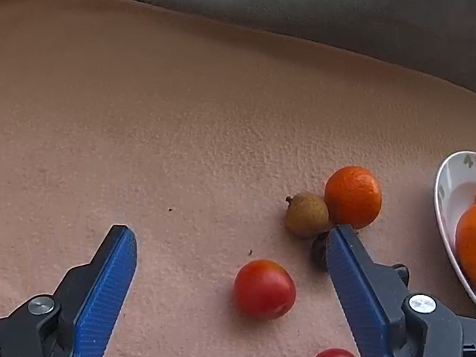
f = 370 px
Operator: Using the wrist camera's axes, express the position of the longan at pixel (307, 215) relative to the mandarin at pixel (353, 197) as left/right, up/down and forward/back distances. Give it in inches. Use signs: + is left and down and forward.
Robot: (+1.2, +0.3, -0.3)
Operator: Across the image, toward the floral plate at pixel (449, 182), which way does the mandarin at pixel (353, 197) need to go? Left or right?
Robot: right
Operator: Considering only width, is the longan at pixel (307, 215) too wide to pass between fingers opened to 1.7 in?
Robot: No
